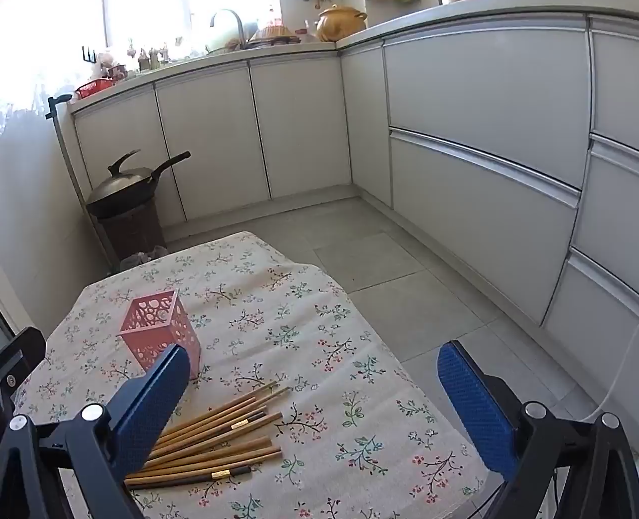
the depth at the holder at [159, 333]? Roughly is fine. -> Roughly 31 cm
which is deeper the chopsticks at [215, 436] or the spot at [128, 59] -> The spot at [128, 59]
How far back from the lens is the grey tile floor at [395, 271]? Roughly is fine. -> Roughly 98 cm
